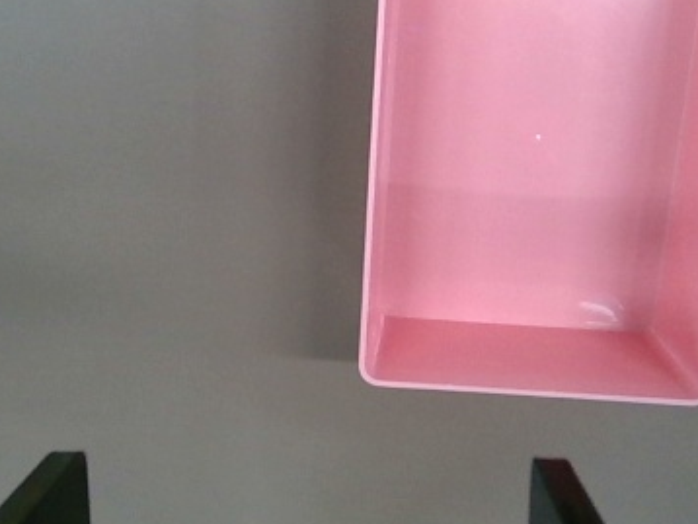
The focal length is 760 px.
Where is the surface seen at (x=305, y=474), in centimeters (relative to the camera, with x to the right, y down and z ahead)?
(-3.7, 18.0, 66.1)

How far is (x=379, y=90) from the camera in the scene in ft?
1.50

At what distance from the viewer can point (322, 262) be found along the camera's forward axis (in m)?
0.60

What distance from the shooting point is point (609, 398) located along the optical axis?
51.1 cm

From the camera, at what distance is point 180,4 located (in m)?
0.55

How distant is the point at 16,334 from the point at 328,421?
26.9 centimetres

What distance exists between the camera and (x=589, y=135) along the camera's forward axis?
1.826 ft

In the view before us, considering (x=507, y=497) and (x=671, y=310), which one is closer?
(x=671, y=310)

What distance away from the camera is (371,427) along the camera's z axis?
2.110 feet

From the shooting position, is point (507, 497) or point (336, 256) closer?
point (336, 256)

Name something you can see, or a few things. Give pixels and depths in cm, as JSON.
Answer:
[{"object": "bin", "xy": [576, 166], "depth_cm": 56.5}]

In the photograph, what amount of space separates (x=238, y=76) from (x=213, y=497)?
0.36m

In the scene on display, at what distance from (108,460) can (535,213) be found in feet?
1.37

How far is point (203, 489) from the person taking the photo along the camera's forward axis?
671 millimetres

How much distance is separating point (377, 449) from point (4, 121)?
39.9cm

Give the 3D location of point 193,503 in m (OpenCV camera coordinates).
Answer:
(-0.134, 0.209, 0.676)

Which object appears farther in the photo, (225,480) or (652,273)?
(225,480)

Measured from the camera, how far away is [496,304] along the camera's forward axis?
60.2cm
